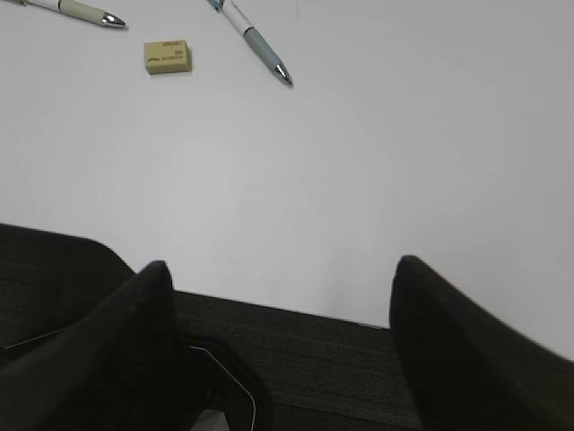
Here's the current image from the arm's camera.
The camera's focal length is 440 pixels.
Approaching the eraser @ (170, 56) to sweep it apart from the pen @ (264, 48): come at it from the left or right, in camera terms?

right

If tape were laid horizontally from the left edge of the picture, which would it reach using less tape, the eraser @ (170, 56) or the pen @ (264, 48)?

the eraser

